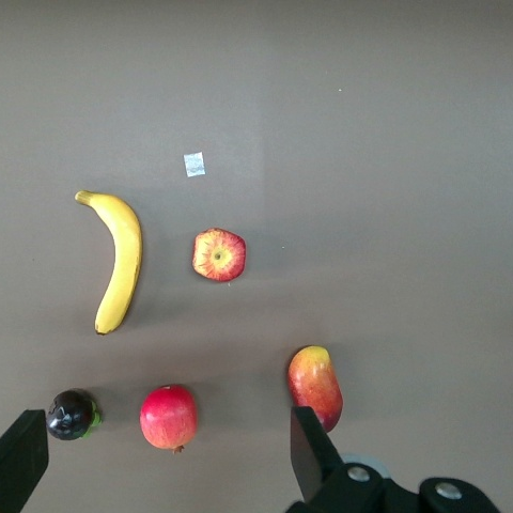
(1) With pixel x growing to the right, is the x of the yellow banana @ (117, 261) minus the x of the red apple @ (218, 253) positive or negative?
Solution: negative
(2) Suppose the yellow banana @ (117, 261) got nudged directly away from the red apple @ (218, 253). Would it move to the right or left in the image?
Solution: left
